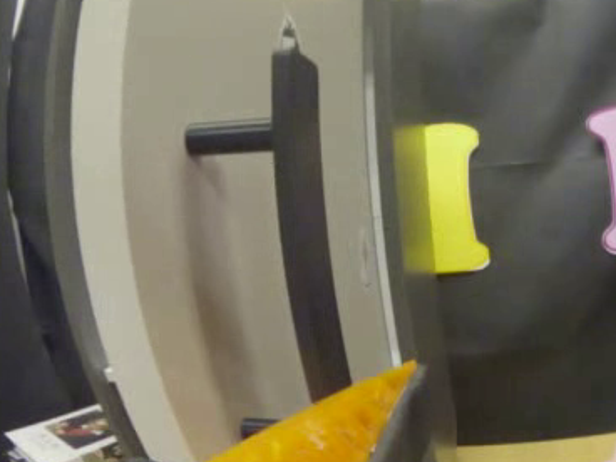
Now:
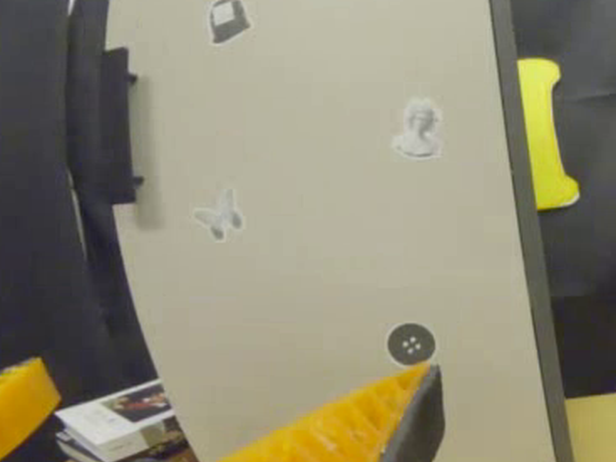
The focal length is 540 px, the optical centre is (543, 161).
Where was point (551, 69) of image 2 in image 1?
[470, 135]
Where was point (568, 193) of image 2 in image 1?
[480, 258]
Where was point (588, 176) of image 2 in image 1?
[499, 243]
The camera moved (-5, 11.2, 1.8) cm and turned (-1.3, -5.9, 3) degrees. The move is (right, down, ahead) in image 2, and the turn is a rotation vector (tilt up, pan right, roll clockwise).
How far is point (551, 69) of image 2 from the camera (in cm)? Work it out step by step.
Match in image 1: (470, 135)
Lens distortion: too large to triangulate
Estimated depth ≈ 94.1 cm
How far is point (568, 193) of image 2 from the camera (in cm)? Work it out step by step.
Match in image 1: (480, 258)
Lens distortion: too large to triangulate
Estimated depth ≈ 91.6 cm
